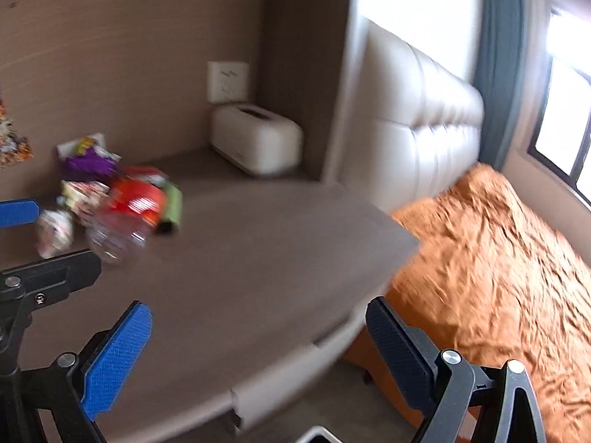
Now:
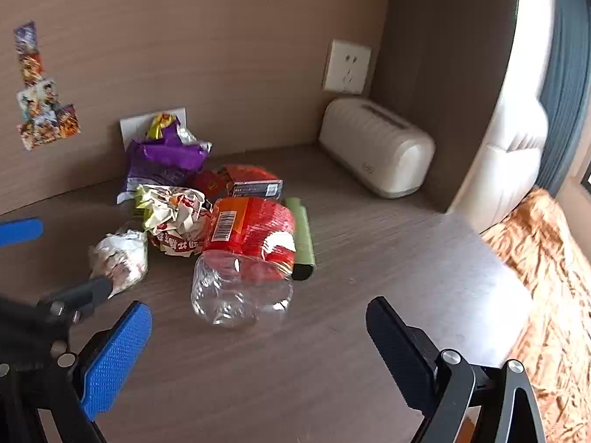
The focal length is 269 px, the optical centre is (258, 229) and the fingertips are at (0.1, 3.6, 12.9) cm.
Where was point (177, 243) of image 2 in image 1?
[90, 218]
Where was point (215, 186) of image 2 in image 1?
[117, 182]
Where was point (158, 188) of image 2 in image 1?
[78, 184]
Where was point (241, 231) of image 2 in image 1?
[121, 201]
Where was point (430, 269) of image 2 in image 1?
[289, 221]
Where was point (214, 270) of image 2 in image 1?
[104, 227]
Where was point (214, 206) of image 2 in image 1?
[113, 193]
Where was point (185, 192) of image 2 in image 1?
[94, 184]
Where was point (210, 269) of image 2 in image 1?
[101, 226]
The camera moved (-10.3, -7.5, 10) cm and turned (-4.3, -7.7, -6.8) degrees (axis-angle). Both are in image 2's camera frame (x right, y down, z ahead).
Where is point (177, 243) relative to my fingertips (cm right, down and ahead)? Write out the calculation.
Match in image 1: (90, 218)
Lens distortion: too large to triangulate
Depth by eye ≈ 21.8 cm
Right of the camera ≈ -6.8 cm
Down from the camera ≈ 1.1 cm
Offset = (right, down, depth) − fingertips = (-6.8, 1.1, 21.8) − (0.1, 3.6, 12.9) = (-6.9, -2.5, 8.9) cm
If I closed now, would that point be between the fingertips? no
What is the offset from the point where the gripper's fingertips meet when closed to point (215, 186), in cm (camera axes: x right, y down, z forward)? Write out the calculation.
Match in image 1: (117, 182)
Lens distortion: too large to triangulate
Depth by eye ≈ 26.2 cm
Right of the camera ≈ -4.3 cm
Down from the camera ≈ -4.3 cm
Offset = (right, down, depth) − fingertips = (-4.3, -4.3, 26.2) − (0.1, 3.6, 12.9) = (-4.4, -7.9, 13.3) cm
If I closed now, would that point be between the fingertips? no
